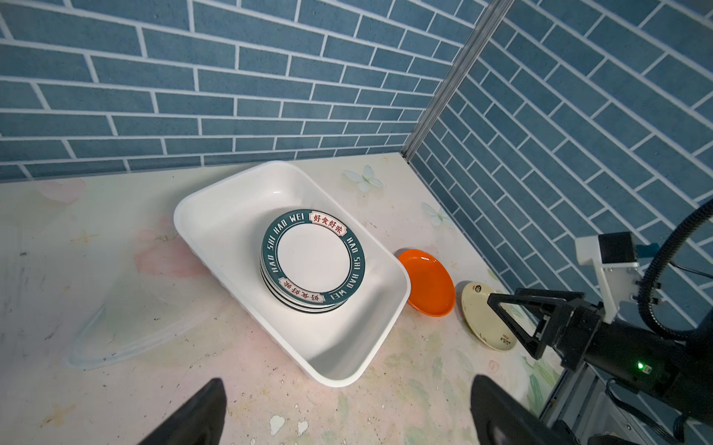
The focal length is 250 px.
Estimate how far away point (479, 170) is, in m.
0.72
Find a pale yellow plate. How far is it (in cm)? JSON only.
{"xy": [488, 328], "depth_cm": 56.2}
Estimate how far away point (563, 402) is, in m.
0.53
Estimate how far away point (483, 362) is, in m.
0.51
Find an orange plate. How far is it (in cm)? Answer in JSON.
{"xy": [432, 299], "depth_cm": 54.2}
